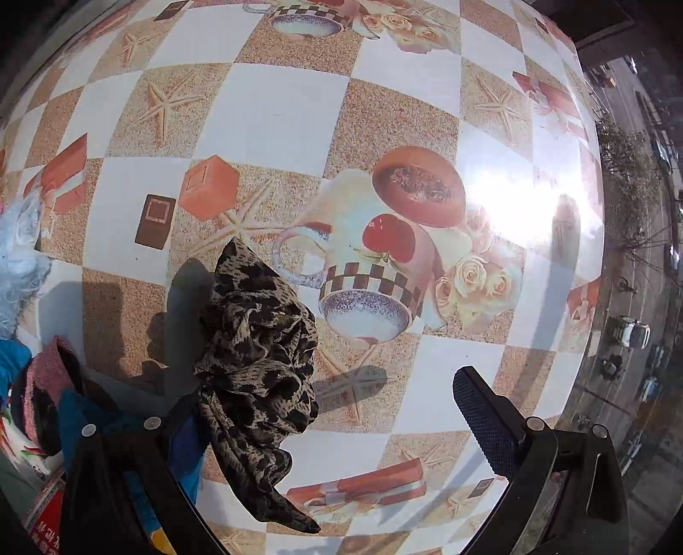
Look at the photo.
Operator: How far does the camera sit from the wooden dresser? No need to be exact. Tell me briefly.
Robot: I can't find the wooden dresser in this picture.
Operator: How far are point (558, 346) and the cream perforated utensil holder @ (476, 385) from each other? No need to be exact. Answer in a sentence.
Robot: I don't see any cream perforated utensil holder in this image.
Operator: depth of the leopard-print cloth
No need to be exact. Answer in a sentence.
Robot: The leopard-print cloth has a depth from the camera of 8cm.
